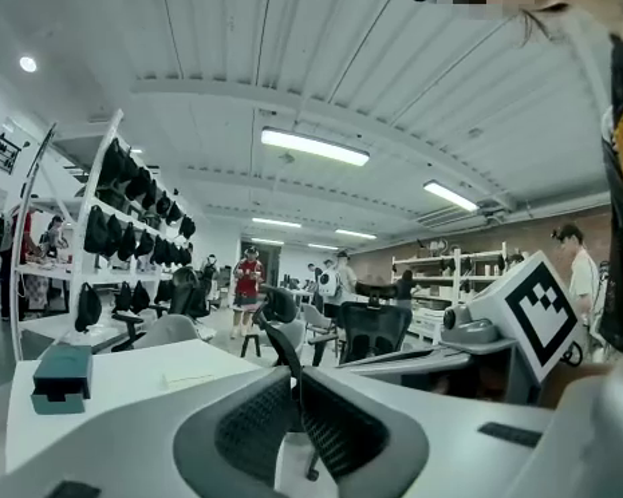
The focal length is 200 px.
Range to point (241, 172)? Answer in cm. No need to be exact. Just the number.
333

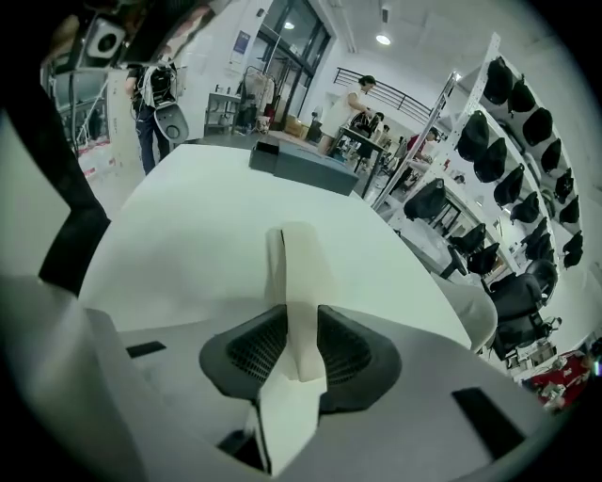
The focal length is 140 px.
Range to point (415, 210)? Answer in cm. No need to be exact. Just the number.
60

